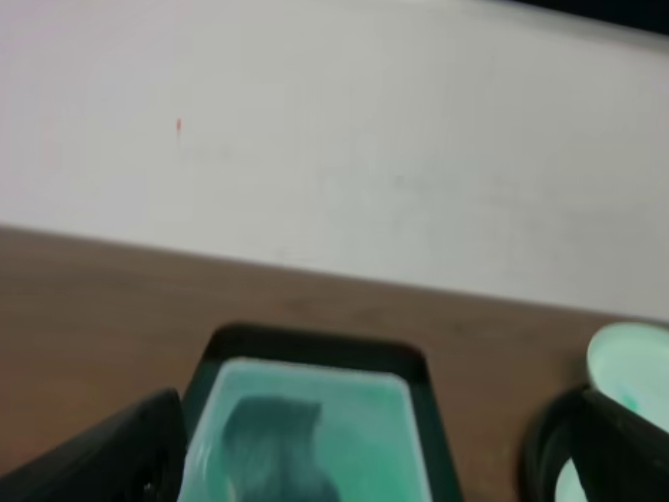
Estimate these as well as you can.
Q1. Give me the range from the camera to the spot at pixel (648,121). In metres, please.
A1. 0.545m

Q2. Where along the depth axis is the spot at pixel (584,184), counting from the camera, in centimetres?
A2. 57.8cm

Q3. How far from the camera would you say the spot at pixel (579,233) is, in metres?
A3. 0.604m

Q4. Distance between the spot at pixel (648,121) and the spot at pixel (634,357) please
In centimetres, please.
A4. 29.8cm

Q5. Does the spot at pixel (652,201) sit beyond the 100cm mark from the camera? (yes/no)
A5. no

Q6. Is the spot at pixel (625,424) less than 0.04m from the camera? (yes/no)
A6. no

